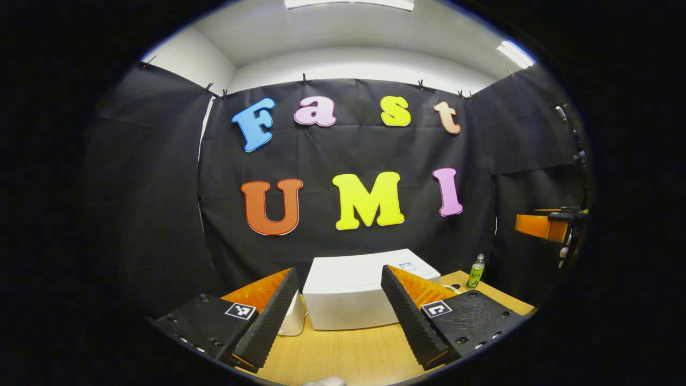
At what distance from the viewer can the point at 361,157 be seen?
0.822m

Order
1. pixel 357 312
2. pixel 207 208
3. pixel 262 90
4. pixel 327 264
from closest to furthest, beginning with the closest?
pixel 357 312 < pixel 327 264 < pixel 207 208 < pixel 262 90

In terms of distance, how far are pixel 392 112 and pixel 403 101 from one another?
0.148 m

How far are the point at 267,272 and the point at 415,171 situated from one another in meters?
0.944

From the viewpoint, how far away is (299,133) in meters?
0.805

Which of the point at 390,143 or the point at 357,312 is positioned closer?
the point at 357,312

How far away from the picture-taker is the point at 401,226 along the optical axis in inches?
31.87

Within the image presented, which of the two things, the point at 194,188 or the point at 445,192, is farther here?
the point at 445,192

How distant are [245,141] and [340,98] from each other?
0.587 m

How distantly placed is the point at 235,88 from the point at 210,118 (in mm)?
346

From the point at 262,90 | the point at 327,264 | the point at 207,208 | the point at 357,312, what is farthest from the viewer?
the point at 262,90

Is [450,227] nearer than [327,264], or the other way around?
[327,264]

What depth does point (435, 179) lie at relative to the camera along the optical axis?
81.8 cm

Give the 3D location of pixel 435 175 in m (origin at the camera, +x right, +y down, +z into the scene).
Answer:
(0.501, -0.118, 0.807)

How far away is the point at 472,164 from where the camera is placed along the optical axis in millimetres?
801

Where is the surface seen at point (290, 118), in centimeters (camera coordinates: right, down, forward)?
(-26.7, -46.1, 80.0)

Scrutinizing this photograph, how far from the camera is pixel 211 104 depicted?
0.680 meters

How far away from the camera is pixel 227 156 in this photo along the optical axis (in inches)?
27.96

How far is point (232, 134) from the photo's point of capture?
2.387 feet

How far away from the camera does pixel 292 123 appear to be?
80.1 centimetres

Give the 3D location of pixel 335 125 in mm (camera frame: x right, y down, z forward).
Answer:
(-30, -413, 823)

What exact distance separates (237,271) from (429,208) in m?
1.066

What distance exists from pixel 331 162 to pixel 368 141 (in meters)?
0.229
